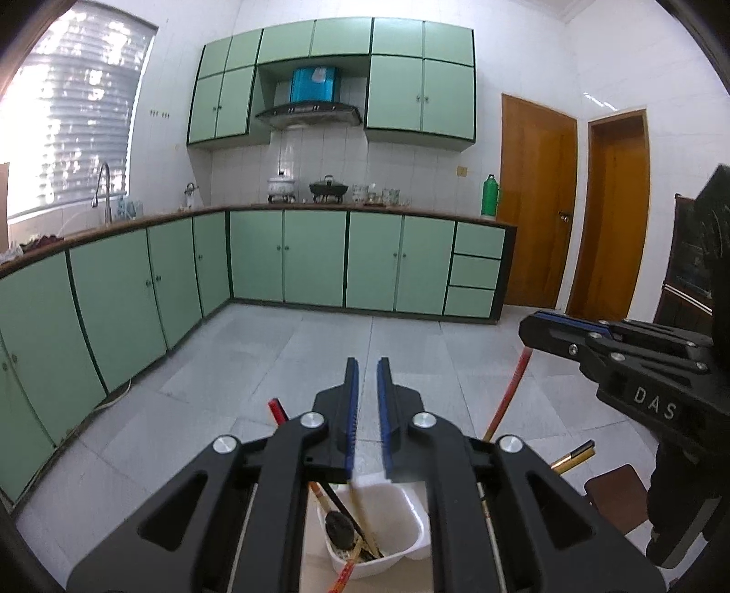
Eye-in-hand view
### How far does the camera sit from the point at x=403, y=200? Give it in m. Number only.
2.3

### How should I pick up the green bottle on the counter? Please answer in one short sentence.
Grip it firmly around its body and keep it upright as you lift it.

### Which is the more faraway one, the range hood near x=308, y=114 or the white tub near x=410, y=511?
range hood

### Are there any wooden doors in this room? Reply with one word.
Yes

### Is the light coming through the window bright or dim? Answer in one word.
Bright

